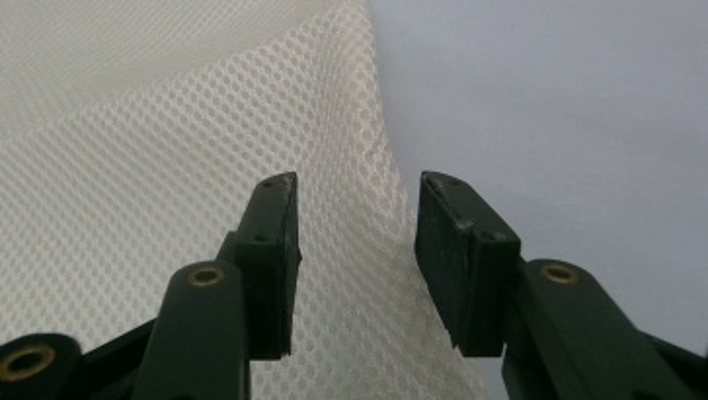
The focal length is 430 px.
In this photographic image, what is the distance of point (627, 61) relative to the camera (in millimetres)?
172

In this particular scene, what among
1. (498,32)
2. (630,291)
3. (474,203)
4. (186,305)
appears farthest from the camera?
(498,32)

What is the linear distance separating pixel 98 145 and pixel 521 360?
0.168m

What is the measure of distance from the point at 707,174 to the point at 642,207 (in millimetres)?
26

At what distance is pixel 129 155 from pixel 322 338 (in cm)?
10.9

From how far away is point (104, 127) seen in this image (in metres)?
0.167

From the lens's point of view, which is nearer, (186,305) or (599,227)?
(186,305)

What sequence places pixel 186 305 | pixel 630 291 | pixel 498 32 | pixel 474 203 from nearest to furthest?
pixel 186 305, pixel 474 203, pixel 630 291, pixel 498 32

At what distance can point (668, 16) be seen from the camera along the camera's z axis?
17.9cm

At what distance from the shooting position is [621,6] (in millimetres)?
185

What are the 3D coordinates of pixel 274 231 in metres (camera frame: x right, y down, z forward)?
(-0.015, 0.006, 0.077)

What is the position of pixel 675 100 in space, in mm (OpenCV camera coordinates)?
(119, -37, 161)

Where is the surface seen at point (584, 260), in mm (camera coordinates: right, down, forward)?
(73, 19, 139)

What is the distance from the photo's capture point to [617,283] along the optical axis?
0.135 m

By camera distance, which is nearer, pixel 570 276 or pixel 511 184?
pixel 570 276

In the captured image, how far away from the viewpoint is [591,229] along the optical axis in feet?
0.469

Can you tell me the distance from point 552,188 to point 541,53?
2.49 inches

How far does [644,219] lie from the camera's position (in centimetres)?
14.3

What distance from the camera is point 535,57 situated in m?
0.177

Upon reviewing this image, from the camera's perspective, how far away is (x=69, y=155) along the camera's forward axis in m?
0.164

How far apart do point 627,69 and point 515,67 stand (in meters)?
0.042

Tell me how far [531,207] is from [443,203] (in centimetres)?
7.5

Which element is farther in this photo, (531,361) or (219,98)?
(219,98)
